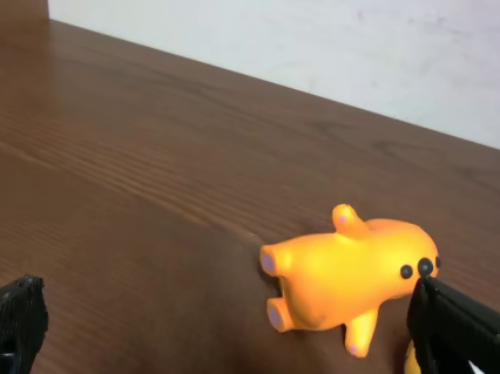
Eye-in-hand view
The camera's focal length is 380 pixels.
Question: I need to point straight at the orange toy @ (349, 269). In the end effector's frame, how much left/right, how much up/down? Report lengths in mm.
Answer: right: 82 millimetres, down: 97 millimetres

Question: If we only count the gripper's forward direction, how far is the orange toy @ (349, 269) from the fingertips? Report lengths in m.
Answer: 0.120 metres

